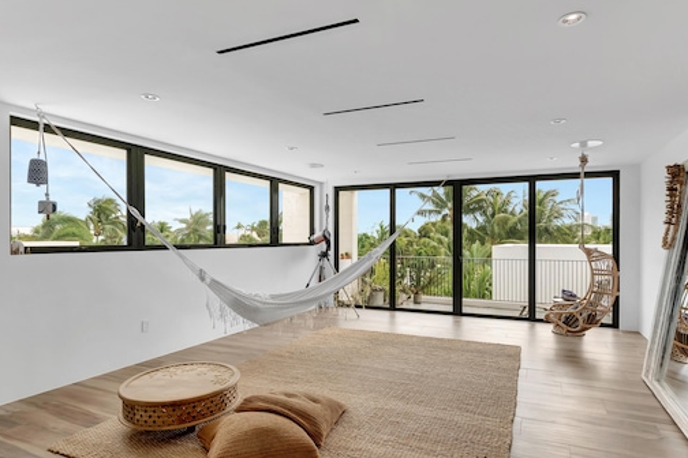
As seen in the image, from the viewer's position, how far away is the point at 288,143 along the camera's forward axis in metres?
3.97

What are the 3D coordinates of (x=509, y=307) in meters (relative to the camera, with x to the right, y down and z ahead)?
(2.48, 1.17, 5.73)

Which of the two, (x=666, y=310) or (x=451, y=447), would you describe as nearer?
(x=451, y=447)

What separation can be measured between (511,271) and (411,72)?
443 cm

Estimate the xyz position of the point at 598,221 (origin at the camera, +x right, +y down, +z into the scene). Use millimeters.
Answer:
(3318, -99, 4923)

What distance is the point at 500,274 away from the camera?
5.81 meters

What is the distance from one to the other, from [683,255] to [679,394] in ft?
3.31

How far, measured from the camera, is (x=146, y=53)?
2.08 metres

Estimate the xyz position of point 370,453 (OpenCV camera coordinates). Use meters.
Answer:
(0.15, 1.20, 2.11)

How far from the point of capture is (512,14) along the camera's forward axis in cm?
157

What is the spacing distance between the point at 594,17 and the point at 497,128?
1.73 meters

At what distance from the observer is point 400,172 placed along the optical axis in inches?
220

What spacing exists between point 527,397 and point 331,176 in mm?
4188

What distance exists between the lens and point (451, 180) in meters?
5.83

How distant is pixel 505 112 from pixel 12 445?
3.64 meters

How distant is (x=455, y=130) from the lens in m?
3.32

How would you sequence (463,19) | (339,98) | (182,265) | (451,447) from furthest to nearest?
(182,265) > (339,98) > (451,447) > (463,19)

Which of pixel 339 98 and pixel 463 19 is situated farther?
pixel 339 98

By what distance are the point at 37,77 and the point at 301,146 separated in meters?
2.09

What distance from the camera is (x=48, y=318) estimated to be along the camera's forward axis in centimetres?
316

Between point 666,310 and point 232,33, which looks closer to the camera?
point 232,33

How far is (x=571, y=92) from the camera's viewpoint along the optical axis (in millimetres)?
2377

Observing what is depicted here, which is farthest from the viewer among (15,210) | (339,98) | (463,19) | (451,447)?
(15,210)
